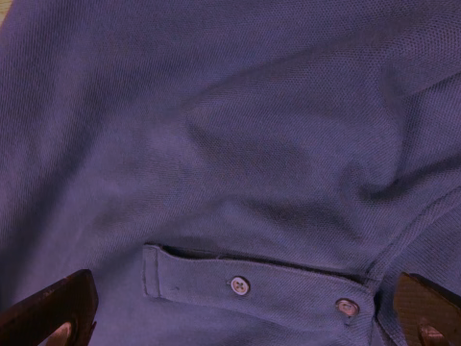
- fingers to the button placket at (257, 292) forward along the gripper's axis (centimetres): 7
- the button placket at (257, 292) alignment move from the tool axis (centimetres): 0 to the right, 7 down
